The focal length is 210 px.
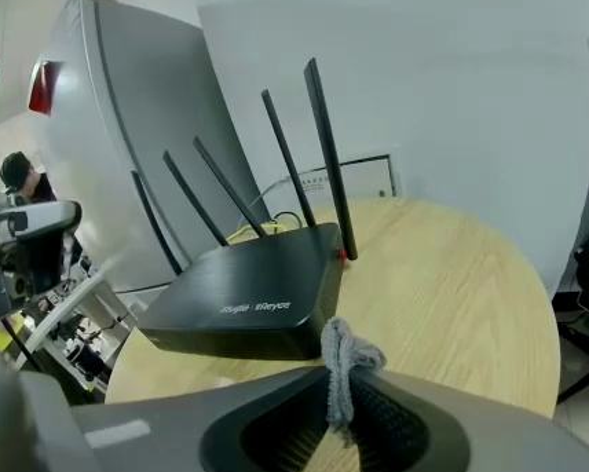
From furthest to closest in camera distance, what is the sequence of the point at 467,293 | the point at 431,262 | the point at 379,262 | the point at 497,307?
the point at 379,262, the point at 431,262, the point at 467,293, the point at 497,307

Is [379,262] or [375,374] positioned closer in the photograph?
[375,374]

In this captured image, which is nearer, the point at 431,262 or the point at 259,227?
the point at 431,262

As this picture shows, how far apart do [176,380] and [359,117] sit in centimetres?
53.4

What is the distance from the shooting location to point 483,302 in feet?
0.381

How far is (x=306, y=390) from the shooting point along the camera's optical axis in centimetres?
7.5

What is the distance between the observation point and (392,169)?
1.418 feet

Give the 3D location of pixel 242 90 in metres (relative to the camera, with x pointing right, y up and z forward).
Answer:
(-0.151, 0.388, 0.523)

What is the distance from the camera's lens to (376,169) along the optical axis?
44.4 cm

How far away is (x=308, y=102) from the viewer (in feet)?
1.502

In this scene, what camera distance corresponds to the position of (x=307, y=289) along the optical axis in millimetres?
161

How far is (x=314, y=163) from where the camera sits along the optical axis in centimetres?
52.4

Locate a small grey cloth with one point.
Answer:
[343,351]

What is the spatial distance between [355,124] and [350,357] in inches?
18.57

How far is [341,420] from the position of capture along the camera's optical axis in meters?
0.079

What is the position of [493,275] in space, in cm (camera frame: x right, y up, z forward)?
(17.8, -3.1, 13.2)

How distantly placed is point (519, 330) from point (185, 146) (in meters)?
0.764

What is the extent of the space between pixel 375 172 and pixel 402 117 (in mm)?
134
